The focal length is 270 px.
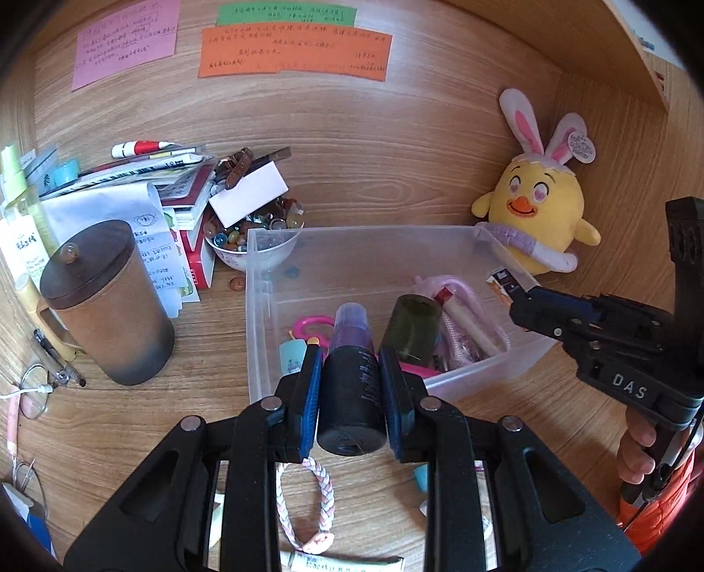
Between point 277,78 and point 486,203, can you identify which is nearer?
point 277,78

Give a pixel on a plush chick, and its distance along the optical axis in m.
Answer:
(537, 207), 0.283 m

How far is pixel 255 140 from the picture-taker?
0.26 meters

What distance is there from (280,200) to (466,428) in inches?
11.27

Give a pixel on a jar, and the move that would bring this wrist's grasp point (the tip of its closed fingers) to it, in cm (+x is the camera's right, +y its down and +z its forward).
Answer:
[412, 330], offset (4.6, 0.0, 7.0)

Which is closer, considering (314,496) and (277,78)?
(314,496)

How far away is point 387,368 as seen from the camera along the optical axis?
0.317ft

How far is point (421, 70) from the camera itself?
24.3 centimetres

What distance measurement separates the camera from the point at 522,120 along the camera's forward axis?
10.98 inches

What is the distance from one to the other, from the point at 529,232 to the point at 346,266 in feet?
0.80

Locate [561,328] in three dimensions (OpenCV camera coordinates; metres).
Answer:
(0.120, 0.025, 0.120)

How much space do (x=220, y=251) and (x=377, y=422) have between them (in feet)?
0.71

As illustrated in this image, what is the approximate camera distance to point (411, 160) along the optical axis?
0.33 meters

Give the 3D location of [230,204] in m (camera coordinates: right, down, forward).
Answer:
(-0.113, -0.075, 0.227)

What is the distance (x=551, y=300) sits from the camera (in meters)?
0.14

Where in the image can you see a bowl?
(247, 251)

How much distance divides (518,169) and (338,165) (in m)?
0.25

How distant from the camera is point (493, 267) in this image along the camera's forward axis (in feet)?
0.90

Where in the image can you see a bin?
(264, 308)

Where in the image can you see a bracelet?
(304, 506)

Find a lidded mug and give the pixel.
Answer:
(110, 304)

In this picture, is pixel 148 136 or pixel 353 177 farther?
pixel 353 177

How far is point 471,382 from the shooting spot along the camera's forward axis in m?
0.17
